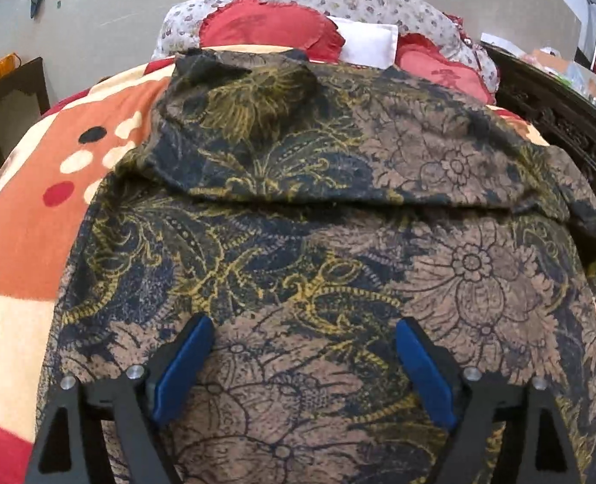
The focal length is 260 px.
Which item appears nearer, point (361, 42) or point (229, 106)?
point (229, 106)

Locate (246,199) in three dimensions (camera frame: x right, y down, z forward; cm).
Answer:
(-3.2, -2.6, 15.8)

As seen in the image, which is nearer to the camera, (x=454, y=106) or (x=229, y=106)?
(x=229, y=106)

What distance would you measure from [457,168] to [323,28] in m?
0.584

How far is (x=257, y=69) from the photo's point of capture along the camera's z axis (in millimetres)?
187

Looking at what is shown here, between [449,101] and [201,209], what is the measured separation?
28.9 centimetres

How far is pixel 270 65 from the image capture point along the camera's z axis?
23.3 centimetres

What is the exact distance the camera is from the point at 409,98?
223 millimetres

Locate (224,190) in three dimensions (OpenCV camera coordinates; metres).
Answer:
(-0.045, -0.032, 0.156)

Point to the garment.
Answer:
(314, 220)

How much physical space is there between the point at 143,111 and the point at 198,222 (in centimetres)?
16.1

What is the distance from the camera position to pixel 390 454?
0.246 feet

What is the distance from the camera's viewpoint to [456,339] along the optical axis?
0.109m

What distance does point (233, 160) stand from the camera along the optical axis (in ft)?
0.564

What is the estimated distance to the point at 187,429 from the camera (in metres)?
0.077

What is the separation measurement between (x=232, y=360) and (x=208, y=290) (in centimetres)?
3.7

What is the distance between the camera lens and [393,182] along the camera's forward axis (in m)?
0.178

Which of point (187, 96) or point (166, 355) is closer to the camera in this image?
point (166, 355)
